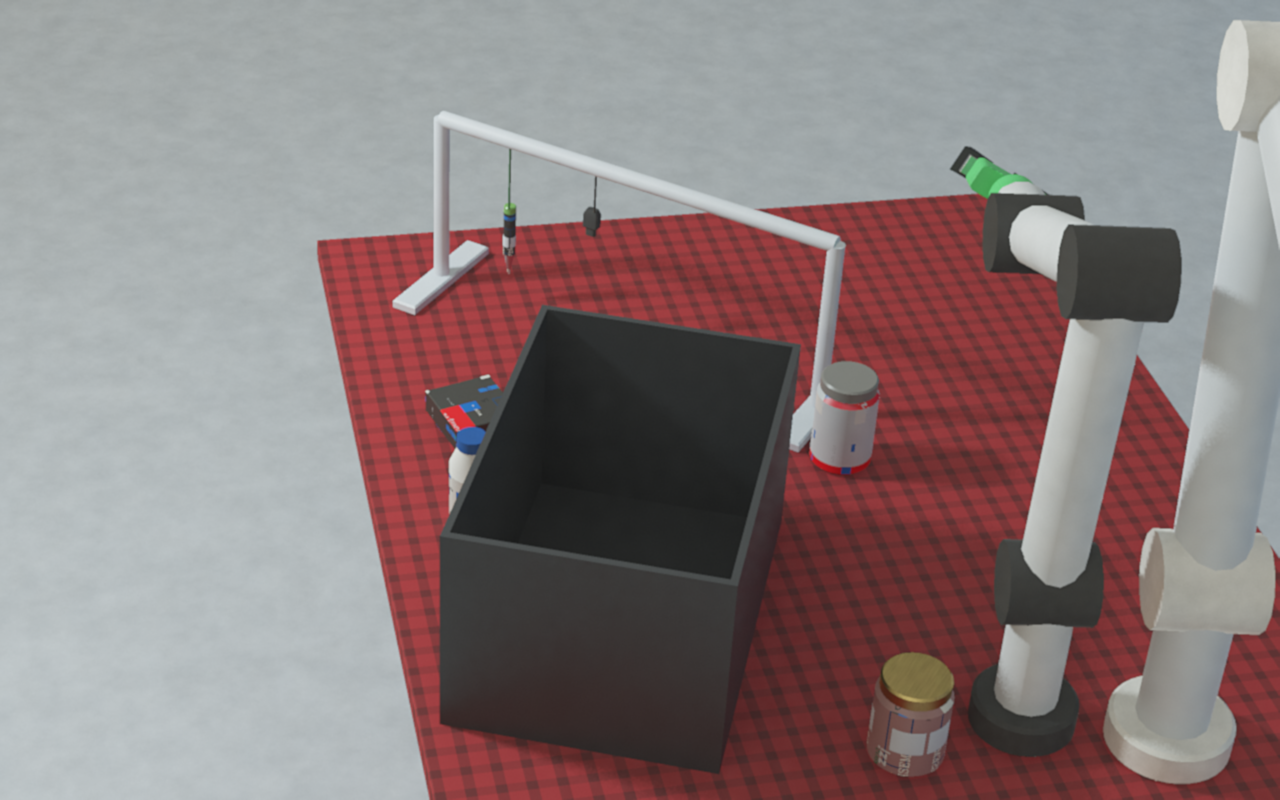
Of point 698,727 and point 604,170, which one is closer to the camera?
point 698,727

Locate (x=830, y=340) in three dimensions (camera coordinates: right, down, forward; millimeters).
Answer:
(205, -64, 2483)

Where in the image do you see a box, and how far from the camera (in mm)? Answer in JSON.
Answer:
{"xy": [463, 405], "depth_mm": 2477}

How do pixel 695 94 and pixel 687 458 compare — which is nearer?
pixel 687 458

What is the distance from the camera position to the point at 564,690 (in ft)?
6.76

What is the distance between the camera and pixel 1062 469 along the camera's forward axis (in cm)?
194.3

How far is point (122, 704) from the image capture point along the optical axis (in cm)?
337.6

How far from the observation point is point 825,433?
2.43m

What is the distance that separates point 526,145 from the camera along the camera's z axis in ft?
8.38

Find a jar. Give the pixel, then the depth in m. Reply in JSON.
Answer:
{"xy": [911, 714], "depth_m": 2.043}

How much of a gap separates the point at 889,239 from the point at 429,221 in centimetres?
182.8

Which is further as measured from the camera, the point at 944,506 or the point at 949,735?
the point at 944,506

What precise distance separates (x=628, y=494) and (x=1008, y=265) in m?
0.48

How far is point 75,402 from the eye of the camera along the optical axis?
13.061 ft

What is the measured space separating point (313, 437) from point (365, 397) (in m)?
1.43

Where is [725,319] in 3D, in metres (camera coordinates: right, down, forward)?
(0.100, -0.094, 2.692)

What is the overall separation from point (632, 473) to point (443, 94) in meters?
2.72

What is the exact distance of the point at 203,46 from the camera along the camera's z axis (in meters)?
5.09

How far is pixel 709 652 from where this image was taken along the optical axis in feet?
6.57
